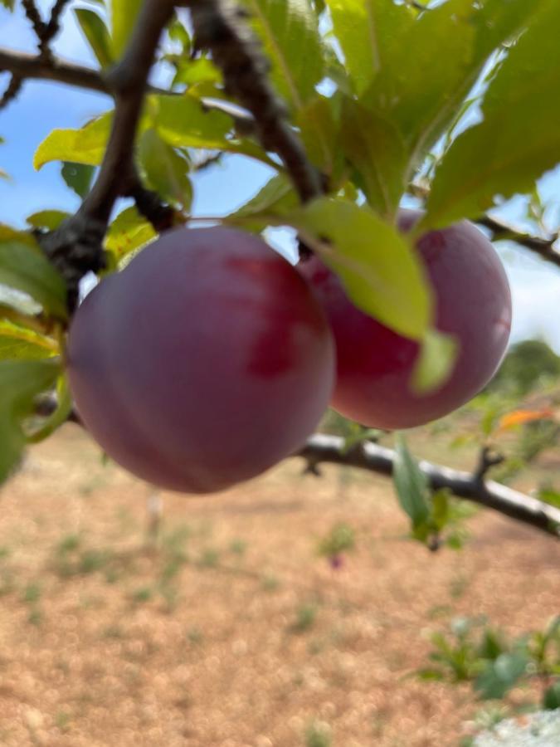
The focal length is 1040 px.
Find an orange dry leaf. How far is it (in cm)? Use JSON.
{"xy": [523, 417], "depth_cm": 51.8}
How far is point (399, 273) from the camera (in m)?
0.19
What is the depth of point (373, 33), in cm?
22.7
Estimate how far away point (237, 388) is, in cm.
20.4
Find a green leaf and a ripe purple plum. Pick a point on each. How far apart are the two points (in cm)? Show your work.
Green leaf: at (370, 264), depth: about 19.2 cm
Ripe purple plum: at (202, 359), depth: about 20.2 cm
Offset in the image plane: about 3.7 cm
Depth offset = 20.2 - 19.2 = 1.0 cm
Distance = sqrt(offset in the image plane^2 + depth offset^2) = sqrt(3.7^2 + 1.0^2) = 3.8 cm
